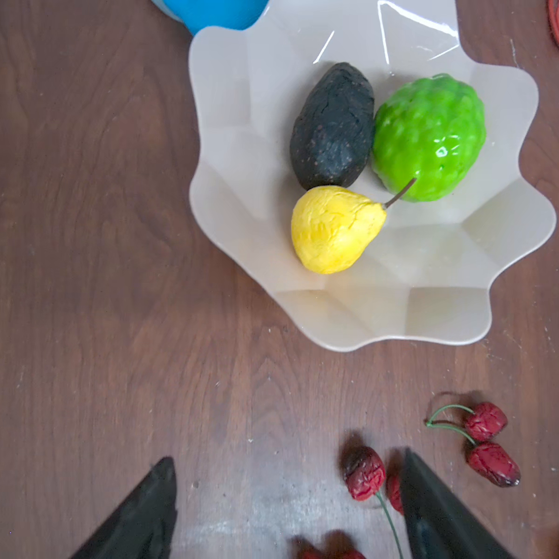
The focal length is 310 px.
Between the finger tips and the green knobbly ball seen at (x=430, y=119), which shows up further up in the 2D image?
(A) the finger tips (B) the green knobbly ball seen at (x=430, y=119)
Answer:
(B)
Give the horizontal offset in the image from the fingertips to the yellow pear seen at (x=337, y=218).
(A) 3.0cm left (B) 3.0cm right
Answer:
(B)
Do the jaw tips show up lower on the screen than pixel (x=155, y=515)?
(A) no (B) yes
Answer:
(A)
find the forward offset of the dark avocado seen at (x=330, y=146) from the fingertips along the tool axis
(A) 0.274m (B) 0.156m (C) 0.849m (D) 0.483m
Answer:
(B)
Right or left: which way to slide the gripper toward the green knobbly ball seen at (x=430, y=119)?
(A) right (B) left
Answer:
(A)
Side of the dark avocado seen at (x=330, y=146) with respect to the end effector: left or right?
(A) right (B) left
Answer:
(A)
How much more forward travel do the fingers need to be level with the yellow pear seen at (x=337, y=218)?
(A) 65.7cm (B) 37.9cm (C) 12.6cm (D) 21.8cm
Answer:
(C)
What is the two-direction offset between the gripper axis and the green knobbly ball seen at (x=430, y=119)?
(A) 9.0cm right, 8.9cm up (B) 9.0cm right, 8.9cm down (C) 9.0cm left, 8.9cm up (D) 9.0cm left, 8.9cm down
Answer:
(A)
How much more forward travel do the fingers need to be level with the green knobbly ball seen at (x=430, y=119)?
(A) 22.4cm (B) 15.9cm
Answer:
(B)
